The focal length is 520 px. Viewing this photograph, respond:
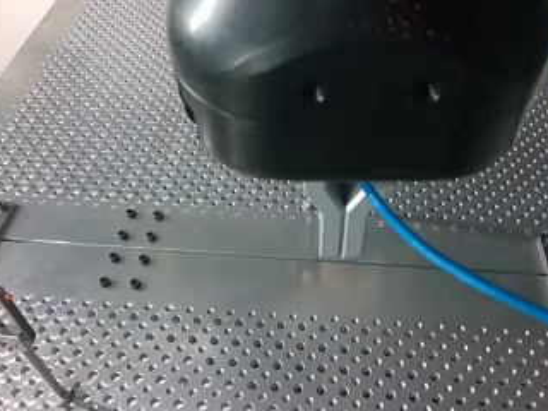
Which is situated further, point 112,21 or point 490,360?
point 112,21

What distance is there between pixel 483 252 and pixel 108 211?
411mm

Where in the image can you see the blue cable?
(447, 264)

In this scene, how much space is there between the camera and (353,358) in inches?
18.26

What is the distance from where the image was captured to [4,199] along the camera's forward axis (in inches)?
23.80

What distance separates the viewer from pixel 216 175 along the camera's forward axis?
627 mm

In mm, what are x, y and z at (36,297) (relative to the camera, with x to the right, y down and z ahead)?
(-229, 89, 517)

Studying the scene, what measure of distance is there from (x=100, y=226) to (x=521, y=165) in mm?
499

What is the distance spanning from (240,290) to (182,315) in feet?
0.199

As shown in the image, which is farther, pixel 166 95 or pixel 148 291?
pixel 166 95

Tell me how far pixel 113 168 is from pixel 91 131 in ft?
0.261

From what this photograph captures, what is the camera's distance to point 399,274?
1.719ft

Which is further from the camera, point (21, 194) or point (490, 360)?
point (21, 194)

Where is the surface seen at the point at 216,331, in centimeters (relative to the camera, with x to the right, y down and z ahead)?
(-5.4, 11.8, 48.7)

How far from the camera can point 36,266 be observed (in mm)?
543

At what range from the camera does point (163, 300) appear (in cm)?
51.2

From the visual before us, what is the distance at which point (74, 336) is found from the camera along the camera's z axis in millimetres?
488

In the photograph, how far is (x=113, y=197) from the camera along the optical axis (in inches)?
23.81
